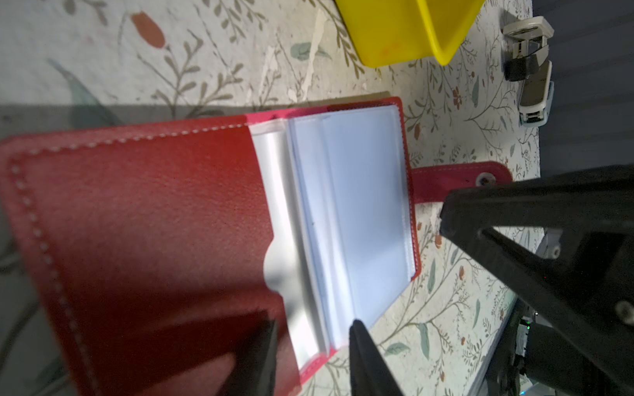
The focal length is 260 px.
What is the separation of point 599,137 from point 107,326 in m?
0.679

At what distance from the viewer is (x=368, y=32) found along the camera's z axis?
12.0 cm

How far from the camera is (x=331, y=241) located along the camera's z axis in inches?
4.24

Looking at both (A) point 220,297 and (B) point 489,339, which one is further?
(B) point 489,339

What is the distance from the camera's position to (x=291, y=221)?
97mm

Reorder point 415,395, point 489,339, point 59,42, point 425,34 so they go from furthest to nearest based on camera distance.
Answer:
point 489,339, point 415,395, point 425,34, point 59,42

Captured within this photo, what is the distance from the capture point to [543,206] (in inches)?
3.69

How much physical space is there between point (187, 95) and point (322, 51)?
6.6 centimetres

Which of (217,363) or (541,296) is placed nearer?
(217,363)

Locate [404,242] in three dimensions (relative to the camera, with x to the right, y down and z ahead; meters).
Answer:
(0.046, 0.022, 0.142)

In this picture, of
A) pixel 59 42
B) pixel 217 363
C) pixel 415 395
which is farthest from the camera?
pixel 415 395

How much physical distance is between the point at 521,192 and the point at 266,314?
0.107 meters

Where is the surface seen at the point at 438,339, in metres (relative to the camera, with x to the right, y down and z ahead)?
(0.091, 0.100, 0.205)

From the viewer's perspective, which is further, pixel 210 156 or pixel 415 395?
pixel 415 395

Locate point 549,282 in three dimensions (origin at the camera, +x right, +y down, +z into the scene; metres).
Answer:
(0.091, 0.031, 0.107)

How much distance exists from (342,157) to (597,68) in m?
0.594

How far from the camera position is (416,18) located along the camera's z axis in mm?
100

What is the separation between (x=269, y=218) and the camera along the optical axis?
0.298ft

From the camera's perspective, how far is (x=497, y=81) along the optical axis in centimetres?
30.5

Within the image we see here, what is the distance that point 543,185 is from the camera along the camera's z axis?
0.108 meters

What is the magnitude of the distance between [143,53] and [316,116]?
0.059 meters

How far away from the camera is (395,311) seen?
163 millimetres

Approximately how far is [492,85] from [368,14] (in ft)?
0.830
